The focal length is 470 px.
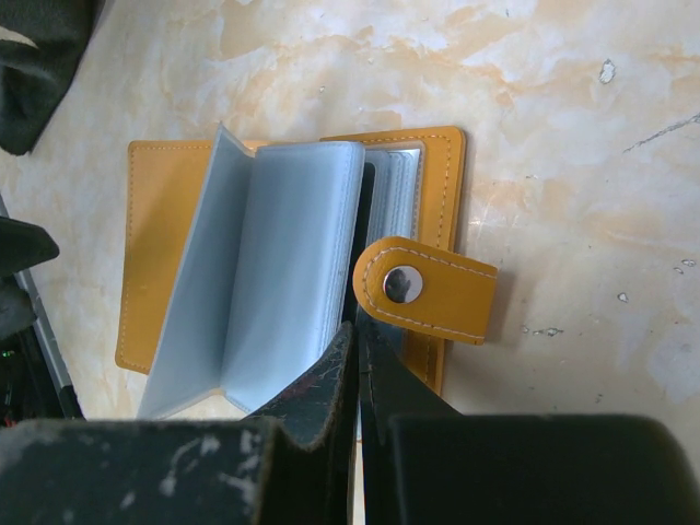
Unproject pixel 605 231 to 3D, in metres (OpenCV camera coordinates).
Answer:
(0.064, -0.008, 0.115)

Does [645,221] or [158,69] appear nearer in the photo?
[645,221]

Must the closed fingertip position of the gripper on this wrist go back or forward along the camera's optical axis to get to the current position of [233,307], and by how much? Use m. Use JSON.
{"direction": "forward", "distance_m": 0.024}

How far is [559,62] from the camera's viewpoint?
0.125 meters

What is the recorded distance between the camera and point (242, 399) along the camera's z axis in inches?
6.56

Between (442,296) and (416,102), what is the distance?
71 mm

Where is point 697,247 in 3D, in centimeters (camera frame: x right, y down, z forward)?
(7.9, -0.3, 10.2)

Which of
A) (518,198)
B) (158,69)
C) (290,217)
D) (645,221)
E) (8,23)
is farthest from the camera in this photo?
(8,23)

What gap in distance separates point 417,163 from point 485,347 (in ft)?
0.193

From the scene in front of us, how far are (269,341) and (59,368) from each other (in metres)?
0.238

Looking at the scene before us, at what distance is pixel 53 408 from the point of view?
0.316 metres

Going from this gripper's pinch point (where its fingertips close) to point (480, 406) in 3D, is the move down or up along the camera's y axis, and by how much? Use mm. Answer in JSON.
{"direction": "down", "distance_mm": 20}

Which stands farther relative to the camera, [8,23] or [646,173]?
[8,23]

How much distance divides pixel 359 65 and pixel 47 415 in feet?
0.981

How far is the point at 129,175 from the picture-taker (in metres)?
0.267

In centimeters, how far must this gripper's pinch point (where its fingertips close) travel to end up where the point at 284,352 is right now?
2.7

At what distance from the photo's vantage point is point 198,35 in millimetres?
241

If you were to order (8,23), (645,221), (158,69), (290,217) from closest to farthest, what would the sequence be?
(645,221) → (290,217) → (158,69) → (8,23)

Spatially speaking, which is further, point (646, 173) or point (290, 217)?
point (290, 217)

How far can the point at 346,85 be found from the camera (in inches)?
6.87

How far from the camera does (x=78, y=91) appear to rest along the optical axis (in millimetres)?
334

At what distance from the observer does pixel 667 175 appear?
107 millimetres

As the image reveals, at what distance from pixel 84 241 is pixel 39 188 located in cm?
9.7

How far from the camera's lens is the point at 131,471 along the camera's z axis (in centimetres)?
3.2

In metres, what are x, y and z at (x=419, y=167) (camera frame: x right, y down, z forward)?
(0.022, -0.029, 0.145)

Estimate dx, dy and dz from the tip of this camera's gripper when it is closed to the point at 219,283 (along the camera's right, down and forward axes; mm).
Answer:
(-50, -14, 19)

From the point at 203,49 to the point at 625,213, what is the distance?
0.209m
